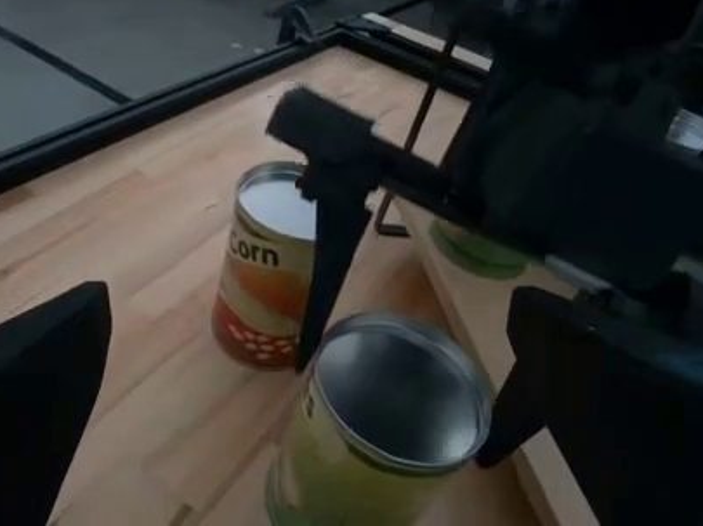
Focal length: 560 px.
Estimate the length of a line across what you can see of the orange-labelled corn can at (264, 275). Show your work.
Physical span ≈ 11.6 cm
Endpoints: (249, 364), (284, 162)
Span in pixels = sqrt((284 - 249)^2 + (364 - 162)^2) = 205 px
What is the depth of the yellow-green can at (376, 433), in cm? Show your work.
Physical span ≈ 6.0 cm
Endpoints: (297, 403), (461, 466)
Span in pixels = sqrt((461 - 297)^2 + (466 - 403)^2) = 176 px
Depth = focal length * physical span / span in pixels = 560 * 6.0 / 176 = 19.1 cm
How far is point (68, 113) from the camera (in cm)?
215.0
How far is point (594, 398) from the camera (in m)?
0.09
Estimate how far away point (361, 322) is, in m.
0.21
